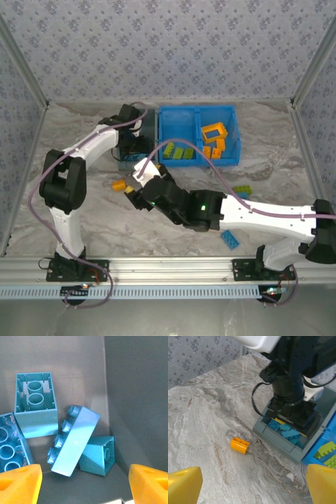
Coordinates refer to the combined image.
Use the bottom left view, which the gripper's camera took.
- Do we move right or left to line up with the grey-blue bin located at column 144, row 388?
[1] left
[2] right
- [2]
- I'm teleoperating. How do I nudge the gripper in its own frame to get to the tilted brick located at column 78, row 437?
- 0.6 centimetres left; 0.6 centimetres up; 3.4 centimetres forward
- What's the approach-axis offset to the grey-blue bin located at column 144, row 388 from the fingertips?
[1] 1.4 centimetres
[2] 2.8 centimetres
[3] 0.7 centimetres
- [2]
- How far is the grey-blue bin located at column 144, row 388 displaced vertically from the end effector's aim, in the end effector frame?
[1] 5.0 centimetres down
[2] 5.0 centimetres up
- [2]
